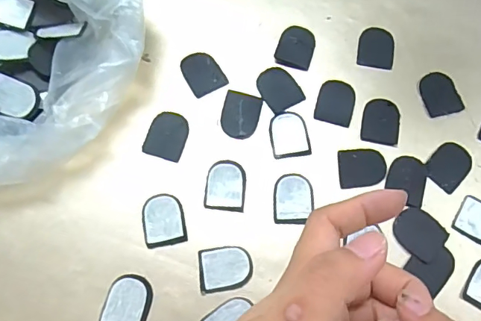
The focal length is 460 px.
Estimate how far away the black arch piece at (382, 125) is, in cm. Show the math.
Endpoints: (380, 98), (380, 144)
True size ≈ 3.3 cm
Size in pixels = 144 - 98 = 46 px
Distance = focal length * true size / size in pixels = 460 * 3.3 / 46 = 33.0 cm
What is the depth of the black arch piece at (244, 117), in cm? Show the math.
Endpoints: (246, 94), (234, 138)
True size ≈ 3.3 cm
Size in pixels = sqrt((246 - 234)^2 + (138 - 94)^2) = 46 px
Distance = focal length * true size / size in pixels = 460 * 3.3 / 46 = 33.0 cm
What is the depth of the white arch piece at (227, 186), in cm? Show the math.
Endpoints: (225, 160), (225, 210)
True size ≈ 3.4 cm
Size in pixels = 210 - 160 = 50 px
Distance = focal length * true size / size in pixels = 460 * 3.4 / 50 = 31.3 cm
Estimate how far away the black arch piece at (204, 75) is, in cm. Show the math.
Endpoints: (191, 54), (213, 91)
True size ≈ 3.2 cm
Size in pixels = sqrt((213 - 191)^2 + (91 - 54)^2) = 43 px
Distance = focal length * true size / size in pixels = 460 * 3.2 / 43 = 34.2 cm
